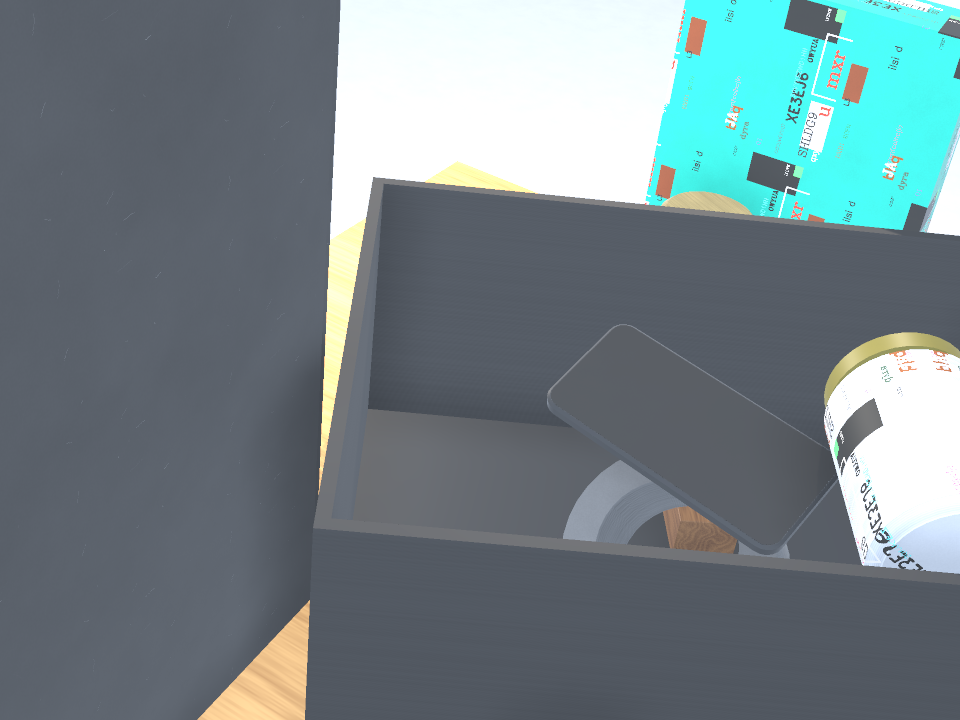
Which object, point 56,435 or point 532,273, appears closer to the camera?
point 56,435

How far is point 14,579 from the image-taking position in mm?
492

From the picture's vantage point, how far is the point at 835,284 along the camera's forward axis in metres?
0.821

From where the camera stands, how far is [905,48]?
2.722 feet

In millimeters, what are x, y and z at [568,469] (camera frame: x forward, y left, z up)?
(854, -56, -69)

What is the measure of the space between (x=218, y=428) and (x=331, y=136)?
0.136 meters

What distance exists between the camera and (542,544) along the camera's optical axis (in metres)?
0.554

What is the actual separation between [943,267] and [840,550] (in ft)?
0.596

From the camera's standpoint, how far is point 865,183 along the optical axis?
2.901ft

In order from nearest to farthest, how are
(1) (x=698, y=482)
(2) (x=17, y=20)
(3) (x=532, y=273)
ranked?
(2) (x=17, y=20)
(1) (x=698, y=482)
(3) (x=532, y=273)

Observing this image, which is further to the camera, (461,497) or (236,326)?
(461,497)

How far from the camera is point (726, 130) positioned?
0.914 m

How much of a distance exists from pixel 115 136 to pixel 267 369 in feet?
0.573

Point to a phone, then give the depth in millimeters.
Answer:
(695, 438), 701 millimeters

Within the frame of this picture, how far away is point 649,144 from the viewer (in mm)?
3365

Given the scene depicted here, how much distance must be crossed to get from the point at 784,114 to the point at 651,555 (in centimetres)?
43.2

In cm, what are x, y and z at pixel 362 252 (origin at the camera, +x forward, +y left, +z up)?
(72.2, 6.3, 5.8)

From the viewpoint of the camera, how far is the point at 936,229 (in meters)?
3.159
